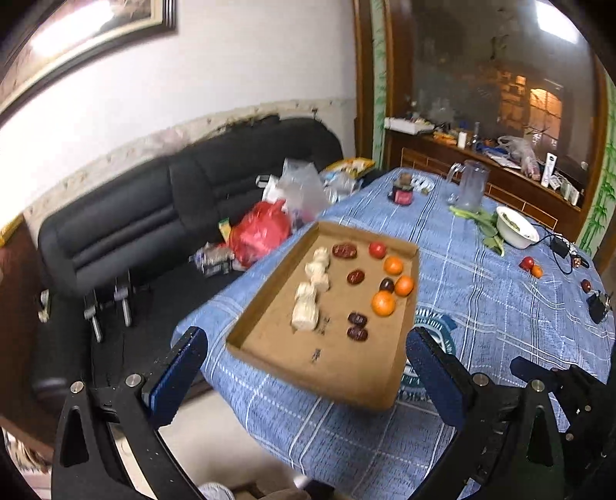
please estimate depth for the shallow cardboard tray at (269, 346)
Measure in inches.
About 11.5 inches
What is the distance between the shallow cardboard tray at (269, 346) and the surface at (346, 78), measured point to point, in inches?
About 74.1 inches
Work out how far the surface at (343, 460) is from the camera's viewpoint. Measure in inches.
About 7.1 inches
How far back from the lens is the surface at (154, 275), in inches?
About 36.5 inches
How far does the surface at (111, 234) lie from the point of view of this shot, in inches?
About 31.0 inches
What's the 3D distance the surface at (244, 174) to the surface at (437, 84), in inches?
About 49.3 inches
